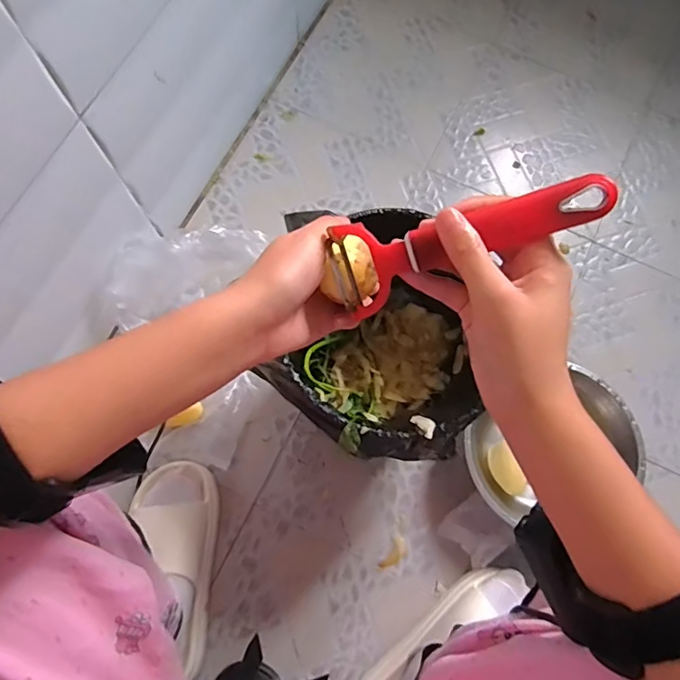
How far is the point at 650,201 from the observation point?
847 mm

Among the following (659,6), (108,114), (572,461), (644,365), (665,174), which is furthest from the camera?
(659,6)

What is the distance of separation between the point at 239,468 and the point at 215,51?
56.9 centimetres

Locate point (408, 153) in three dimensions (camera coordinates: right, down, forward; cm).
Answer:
(11.8, -31.8, 86.0)

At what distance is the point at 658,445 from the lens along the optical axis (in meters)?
0.738

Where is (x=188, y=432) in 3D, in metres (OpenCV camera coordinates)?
(-0.211, 0.128, 0.699)

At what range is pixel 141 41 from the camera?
544mm

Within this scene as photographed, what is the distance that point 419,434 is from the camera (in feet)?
1.552

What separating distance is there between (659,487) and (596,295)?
0.299m

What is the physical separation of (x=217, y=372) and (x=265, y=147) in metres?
0.653

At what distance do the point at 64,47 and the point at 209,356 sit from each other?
377 millimetres

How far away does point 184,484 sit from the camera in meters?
0.654

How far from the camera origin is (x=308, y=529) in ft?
2.263

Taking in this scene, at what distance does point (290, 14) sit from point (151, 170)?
15.48 inches

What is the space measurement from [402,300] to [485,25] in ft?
2.053

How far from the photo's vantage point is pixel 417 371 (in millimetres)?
632

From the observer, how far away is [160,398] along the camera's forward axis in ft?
0.898

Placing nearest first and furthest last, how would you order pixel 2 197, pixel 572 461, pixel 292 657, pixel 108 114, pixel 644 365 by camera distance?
pixel 572 461, pixel 2 197, pixel 108 114, pixel 292 657, pixel 644 365

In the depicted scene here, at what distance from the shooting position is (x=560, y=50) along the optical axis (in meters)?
0.919

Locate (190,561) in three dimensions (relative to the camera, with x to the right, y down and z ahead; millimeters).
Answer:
(-183, 272, 618)

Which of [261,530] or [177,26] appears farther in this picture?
[261,530]

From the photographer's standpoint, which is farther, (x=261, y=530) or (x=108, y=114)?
(x=261, y=530)

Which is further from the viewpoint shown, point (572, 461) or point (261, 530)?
point (261, 530)
